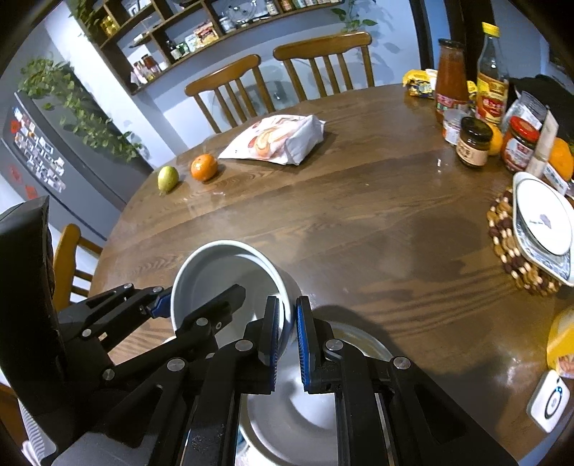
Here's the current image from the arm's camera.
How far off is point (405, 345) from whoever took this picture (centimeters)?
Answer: Point (405, 345) sits about 18.2 centimeters away.
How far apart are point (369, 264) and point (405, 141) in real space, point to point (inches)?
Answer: 9.8 inches
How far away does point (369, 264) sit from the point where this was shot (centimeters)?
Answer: Estimated at 24.1 centimeters.
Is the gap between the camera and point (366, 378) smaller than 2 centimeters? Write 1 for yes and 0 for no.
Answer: 0
